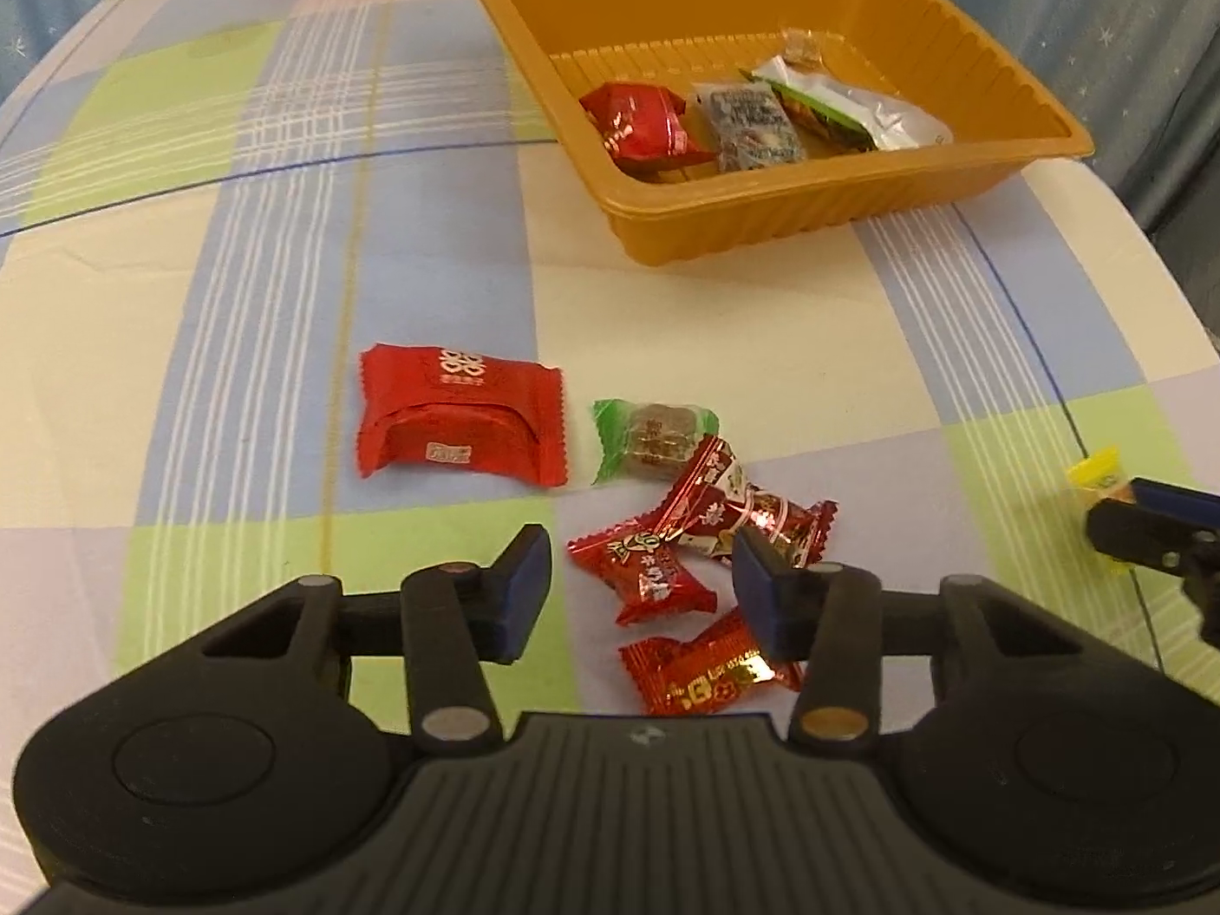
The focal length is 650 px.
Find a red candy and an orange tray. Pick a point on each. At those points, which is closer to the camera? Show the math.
Red candy: at (433, 406), depth: about 18.1 cm
Orange tray: at (679, 10), depth: about 33.1 cm
Comparison: 18.1 < 33.1
Answer: red candy
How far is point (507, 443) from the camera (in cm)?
19.0
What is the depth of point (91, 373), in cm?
19.2
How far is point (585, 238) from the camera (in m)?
0.257
